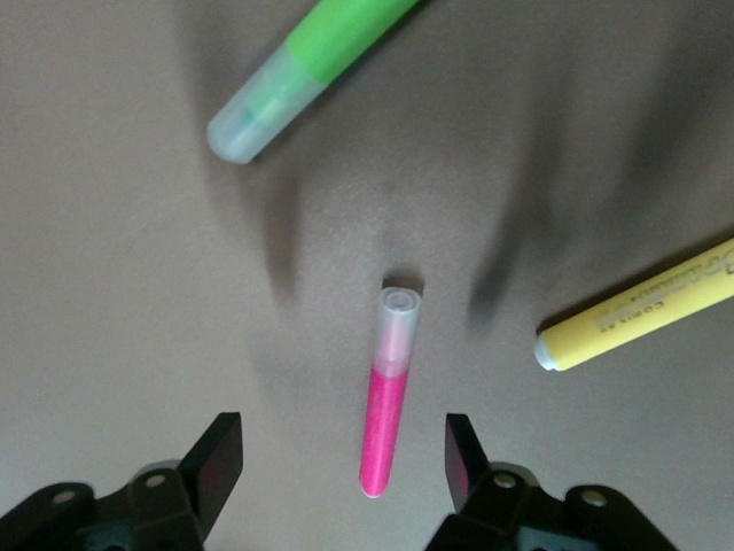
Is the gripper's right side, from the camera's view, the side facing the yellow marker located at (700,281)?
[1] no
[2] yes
2
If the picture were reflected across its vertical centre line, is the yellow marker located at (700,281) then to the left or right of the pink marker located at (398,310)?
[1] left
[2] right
1
